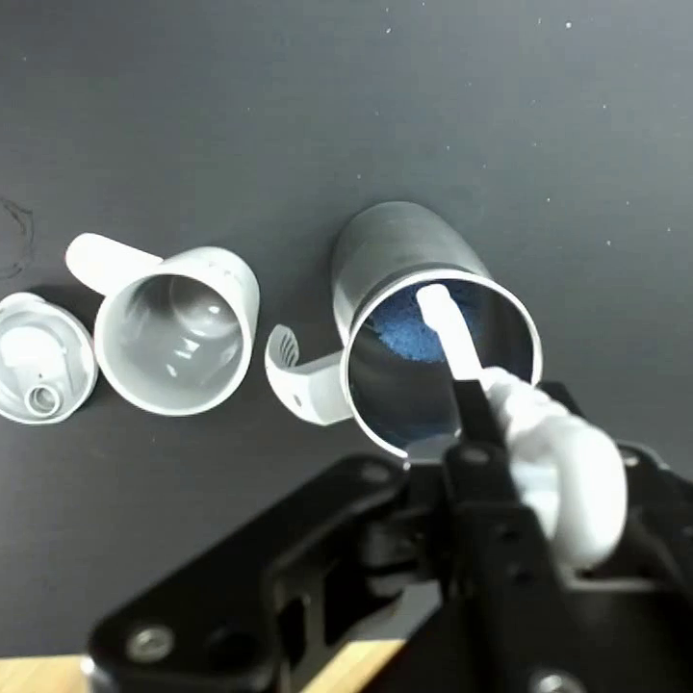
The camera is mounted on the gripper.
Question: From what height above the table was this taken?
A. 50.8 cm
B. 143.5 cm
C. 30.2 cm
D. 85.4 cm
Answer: A

